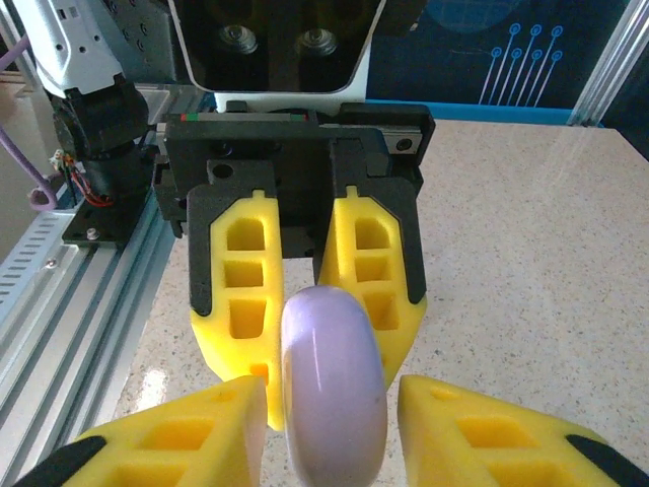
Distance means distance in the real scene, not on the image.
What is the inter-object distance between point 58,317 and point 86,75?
0.776 feet

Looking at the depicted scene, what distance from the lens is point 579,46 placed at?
2.279 ft

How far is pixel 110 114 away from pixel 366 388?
44.3 cm

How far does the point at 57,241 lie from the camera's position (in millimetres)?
445

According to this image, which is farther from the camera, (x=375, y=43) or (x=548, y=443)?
(x=375, y=43)

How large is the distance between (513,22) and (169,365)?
738 mm

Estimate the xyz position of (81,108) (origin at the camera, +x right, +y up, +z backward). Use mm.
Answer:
(-244, 139, -392)

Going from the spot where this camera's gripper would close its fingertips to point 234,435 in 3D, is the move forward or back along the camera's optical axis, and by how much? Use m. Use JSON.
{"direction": "back", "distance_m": 0.026}

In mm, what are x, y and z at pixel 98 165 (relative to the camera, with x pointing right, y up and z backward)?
(-256, 92, -443)

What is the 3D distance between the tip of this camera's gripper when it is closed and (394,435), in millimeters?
264

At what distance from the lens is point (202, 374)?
0.348 m

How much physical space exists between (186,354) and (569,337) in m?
0.374

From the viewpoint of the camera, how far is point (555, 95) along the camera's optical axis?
0.760 metres

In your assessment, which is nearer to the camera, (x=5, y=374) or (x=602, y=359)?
(x=5, y=374)

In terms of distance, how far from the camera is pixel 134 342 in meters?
0.370

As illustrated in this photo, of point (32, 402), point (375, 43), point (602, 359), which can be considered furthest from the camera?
point (375, 43)

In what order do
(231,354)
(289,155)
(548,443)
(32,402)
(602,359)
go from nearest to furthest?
(548,443) < (231,354) < (289,155) < (32,402) < (602,359)

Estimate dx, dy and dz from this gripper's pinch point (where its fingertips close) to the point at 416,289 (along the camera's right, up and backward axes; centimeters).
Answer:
(2.5, 2.2, -2.3)

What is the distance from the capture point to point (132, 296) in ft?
1.340

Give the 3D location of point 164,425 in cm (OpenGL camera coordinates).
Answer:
(-2.9, -3.2, -7.0)

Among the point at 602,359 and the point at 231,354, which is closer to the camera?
the point at 231,354

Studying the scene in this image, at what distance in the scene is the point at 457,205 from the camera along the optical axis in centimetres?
53.2

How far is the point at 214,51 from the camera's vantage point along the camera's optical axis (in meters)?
0.096

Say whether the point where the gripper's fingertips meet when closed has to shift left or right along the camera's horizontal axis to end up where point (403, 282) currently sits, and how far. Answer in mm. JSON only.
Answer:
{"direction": "right", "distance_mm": 21}

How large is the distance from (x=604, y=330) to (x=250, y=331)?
429 millimetres

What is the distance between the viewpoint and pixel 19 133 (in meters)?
0.595

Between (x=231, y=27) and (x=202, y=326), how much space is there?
2.86 inches
